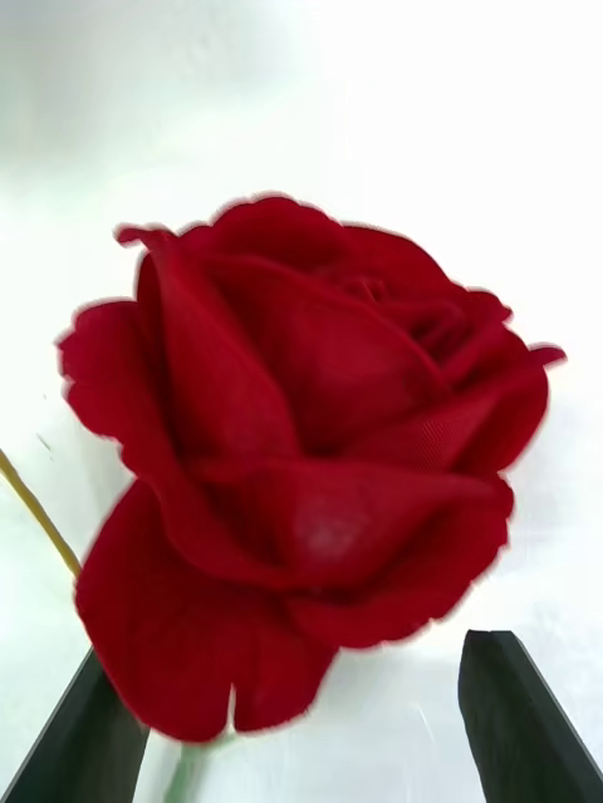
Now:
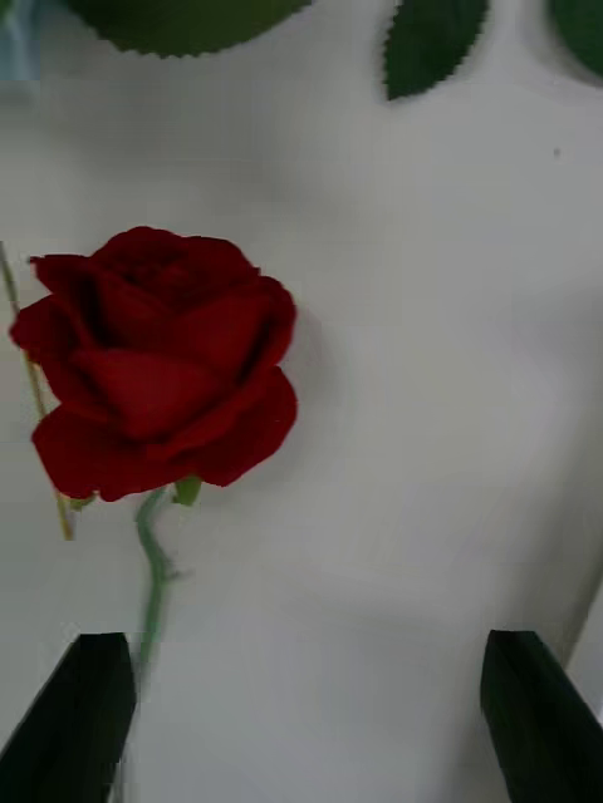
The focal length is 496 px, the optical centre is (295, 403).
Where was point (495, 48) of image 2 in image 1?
out of view
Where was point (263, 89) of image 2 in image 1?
out of view
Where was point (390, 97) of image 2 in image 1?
out of view
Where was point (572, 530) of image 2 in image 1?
out of view
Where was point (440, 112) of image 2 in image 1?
out of view
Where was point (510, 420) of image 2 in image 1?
out of view
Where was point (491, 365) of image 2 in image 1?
out of view
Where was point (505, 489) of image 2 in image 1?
out of view
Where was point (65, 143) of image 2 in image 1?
out of view
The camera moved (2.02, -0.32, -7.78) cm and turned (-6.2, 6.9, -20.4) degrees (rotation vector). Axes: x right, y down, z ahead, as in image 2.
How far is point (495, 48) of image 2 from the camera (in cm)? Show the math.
In image 1: out of view, so can't triangulate
Estimated depth ~ 16.9 cm
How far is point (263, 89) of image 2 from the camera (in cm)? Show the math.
In image 1: out of view, so can't triangulate
Estimated depth ~ 17.6 cm
